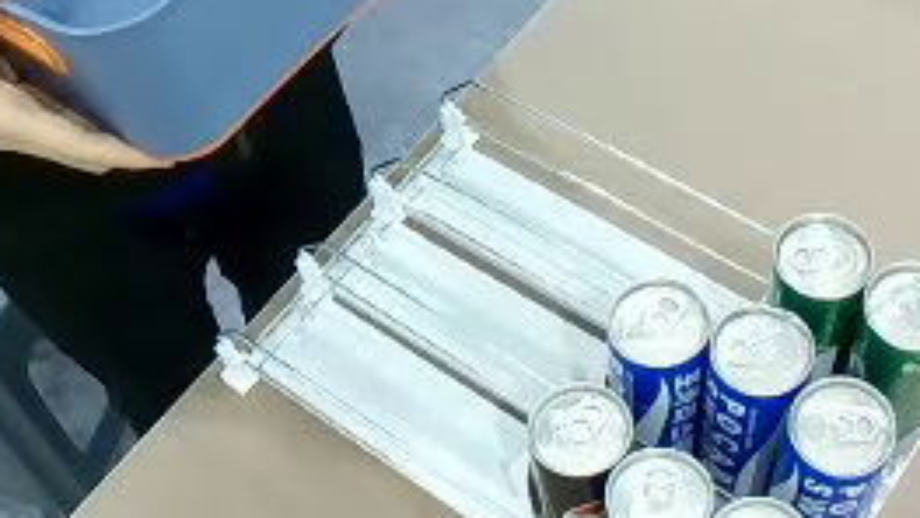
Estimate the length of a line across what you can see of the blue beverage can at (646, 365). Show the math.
Real size ~ 4.5 cm
Edge pixels: (613, 365), (704, 365)
Size in the image = 704 - 613 = 91 px
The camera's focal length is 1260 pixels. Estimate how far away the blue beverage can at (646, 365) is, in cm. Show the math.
Distance from the camera = focal length * real size / size in the image = 1260 * 4.5 / 91 = 62.3 cm
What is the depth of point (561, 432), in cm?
60.0
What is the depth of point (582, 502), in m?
0.604
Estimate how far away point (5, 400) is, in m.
1.524
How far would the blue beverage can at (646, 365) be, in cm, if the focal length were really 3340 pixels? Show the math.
Distance from the camera = focal length * real size / size in the image = 3340 * 4.5 / 91 = 165.2 cm
